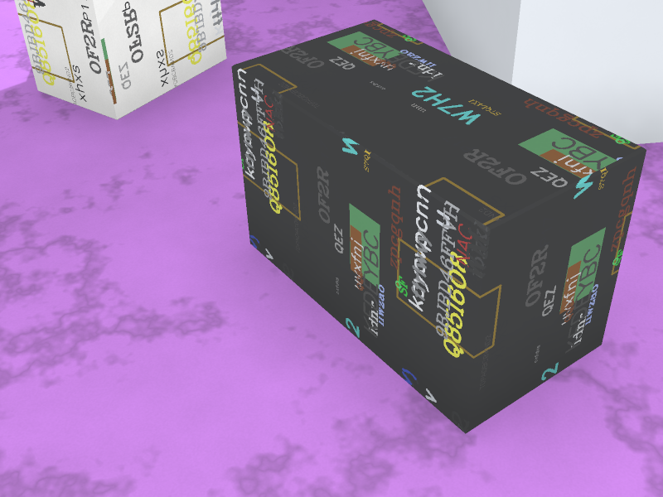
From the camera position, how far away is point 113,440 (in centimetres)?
26.3

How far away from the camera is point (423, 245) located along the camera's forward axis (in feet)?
0.785

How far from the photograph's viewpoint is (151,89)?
0.440m

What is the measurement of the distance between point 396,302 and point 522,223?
0.057 m

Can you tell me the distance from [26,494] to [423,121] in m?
0.162

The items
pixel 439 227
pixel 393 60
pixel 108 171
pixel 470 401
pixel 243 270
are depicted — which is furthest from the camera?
pixel 108 171

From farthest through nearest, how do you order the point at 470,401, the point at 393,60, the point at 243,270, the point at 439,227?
the point at 243,270 > the point at 393,60 > the point at 470,401 > the point at 439,227

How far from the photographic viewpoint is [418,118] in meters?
0.260

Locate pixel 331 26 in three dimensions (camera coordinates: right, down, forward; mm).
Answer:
(0, -136, 517)

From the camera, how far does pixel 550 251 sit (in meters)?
0.238

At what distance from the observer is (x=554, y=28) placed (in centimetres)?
35.7

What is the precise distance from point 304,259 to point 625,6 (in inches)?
6.94

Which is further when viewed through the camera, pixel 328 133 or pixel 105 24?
pixel 105 24

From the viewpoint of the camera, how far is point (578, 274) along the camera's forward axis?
0.255 meters

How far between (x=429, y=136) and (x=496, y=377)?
2.95 inches

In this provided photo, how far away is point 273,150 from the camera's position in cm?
29.3

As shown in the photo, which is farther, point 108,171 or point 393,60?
point 108,171

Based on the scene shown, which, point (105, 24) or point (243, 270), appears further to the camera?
point (105, 24)

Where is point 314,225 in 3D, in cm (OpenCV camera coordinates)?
(-0.6, -0.8, 28.9)

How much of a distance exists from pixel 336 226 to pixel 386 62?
61 millimetres

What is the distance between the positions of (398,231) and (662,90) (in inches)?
7.76

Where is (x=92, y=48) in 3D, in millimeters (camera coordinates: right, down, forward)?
(-115, -97, 408)

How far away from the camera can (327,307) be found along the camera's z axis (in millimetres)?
306
